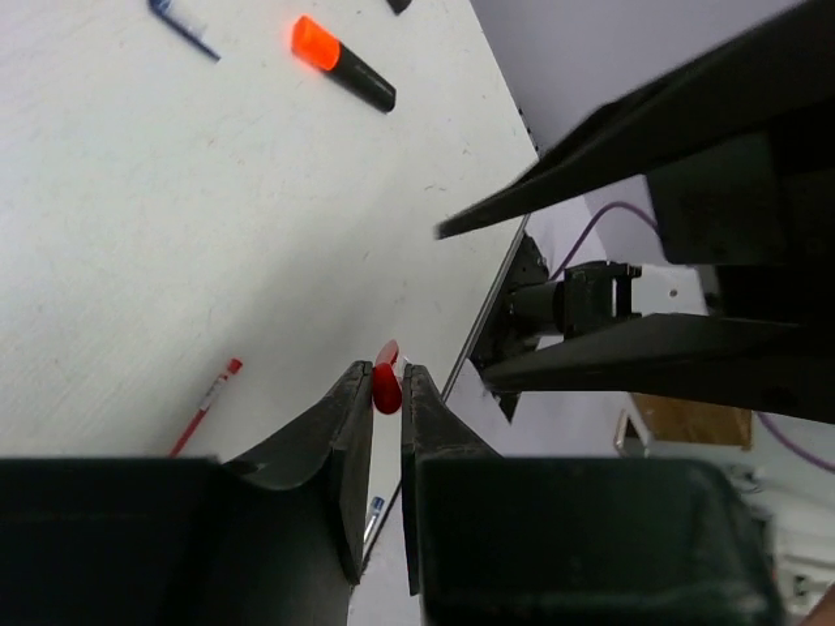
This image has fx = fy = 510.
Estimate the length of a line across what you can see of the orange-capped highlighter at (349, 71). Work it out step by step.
Physical span ≈ 10.4 cm
Edges: (294, 29), (393, 105)
Apparent span = √((393 − 294)² + (105 − 29)²) = 125 px
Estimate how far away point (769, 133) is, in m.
0.125
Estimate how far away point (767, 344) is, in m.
0.127
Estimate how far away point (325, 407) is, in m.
0.107
